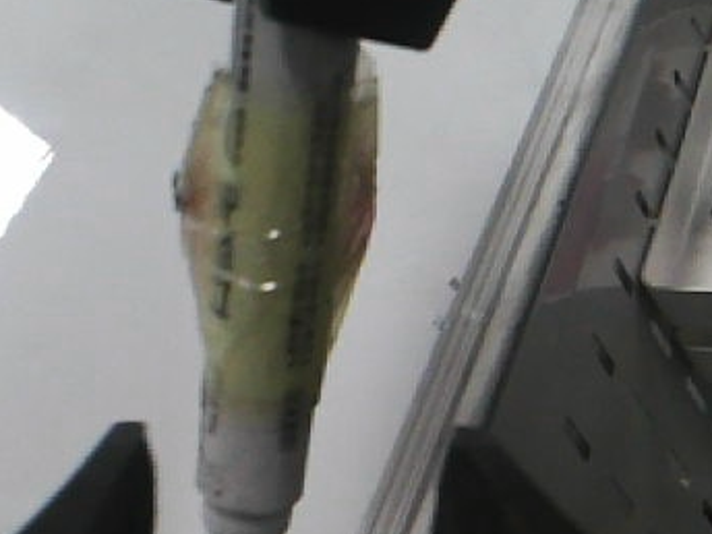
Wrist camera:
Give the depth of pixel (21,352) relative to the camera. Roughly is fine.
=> 259 mm or so.
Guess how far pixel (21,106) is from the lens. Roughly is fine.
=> I'd say 295 mm.
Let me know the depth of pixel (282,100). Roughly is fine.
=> About 120 mm from the camera.
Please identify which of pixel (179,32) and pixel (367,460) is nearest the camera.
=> Pixel (367,460), I think.
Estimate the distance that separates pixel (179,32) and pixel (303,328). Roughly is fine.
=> The distance is about 208 mm.
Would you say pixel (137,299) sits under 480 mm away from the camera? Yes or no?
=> Yes
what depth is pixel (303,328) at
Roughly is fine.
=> Close to 134 mm.
